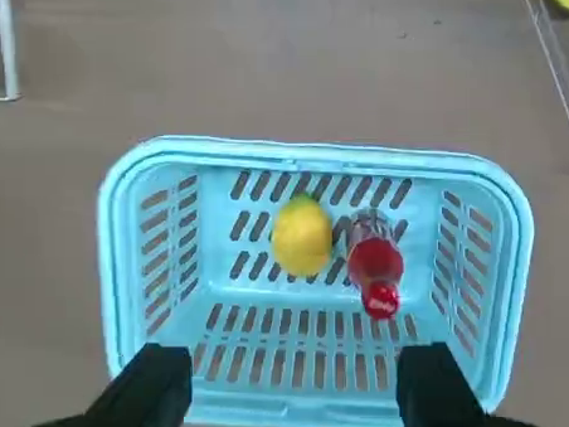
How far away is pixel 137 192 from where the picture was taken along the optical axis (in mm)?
383

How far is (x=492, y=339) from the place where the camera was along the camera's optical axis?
0.375m

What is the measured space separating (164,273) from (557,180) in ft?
1.372

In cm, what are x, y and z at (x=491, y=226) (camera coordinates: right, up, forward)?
(16.6, -1.0, 37.7)

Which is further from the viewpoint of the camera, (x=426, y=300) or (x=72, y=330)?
(x=72, y=330)

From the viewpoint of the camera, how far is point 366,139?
0.512 meters

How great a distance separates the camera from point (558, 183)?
503 mm

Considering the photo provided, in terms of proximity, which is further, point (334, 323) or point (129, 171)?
point (334, 323)

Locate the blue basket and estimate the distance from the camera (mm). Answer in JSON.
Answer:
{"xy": [502, 272], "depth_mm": 360}

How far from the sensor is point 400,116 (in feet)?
1.645

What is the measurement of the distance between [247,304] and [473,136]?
1.012ft

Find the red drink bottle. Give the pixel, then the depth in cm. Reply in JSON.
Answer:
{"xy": [374, 262], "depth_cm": 39.7}

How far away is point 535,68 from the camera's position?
474 millimetres

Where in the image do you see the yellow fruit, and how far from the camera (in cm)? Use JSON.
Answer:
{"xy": [302, 236], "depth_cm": 48.8}

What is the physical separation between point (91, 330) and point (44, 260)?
9.9 cm

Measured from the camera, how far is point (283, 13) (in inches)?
19.16

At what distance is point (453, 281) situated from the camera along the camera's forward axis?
46.2 centimetres

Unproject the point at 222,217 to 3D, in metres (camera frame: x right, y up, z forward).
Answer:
(-0.068, -0.004, 0.548)

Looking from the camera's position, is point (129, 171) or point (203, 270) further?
point (203, 270)

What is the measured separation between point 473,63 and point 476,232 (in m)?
0.187
